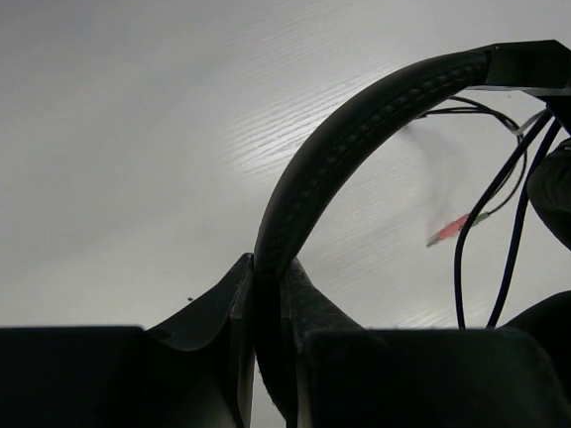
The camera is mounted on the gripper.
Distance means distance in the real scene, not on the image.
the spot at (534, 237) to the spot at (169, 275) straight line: 14.0 inches.
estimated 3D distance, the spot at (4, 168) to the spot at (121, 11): 7.0 inches.
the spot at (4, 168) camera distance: 13.4 inches.
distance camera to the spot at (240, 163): 14.2 inches.
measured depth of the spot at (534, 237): 15.0 inches.
